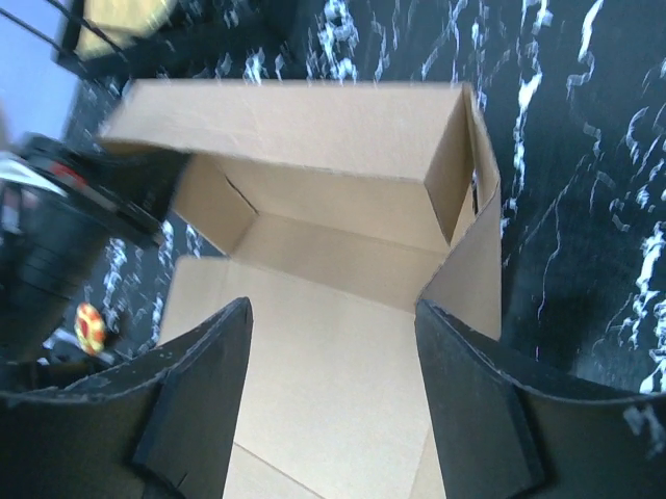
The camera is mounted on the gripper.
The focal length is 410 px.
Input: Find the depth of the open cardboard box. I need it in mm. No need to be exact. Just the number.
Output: 361
